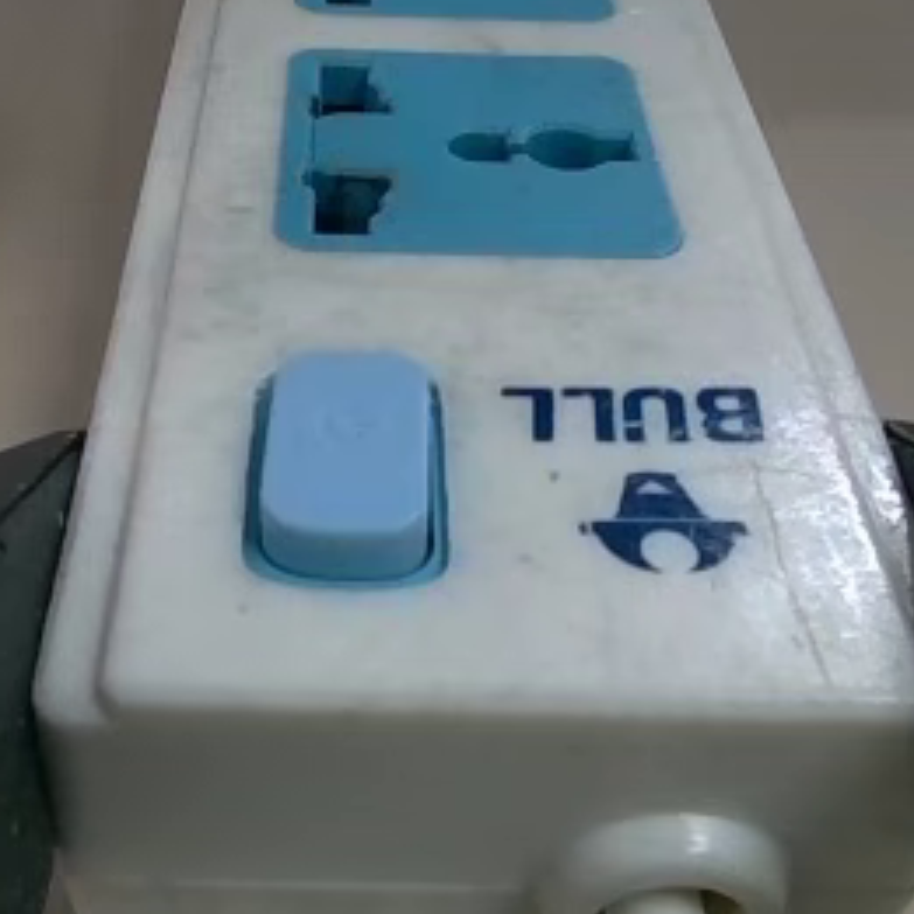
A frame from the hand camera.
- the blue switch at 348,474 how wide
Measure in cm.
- Looks like 1.2 cm.
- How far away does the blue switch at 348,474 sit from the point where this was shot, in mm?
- About 88 mm from the camera.
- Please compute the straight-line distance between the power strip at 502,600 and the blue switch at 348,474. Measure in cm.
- Somewhere around 1.2 cm.
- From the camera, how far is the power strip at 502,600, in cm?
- It's about 8.5 cm away.
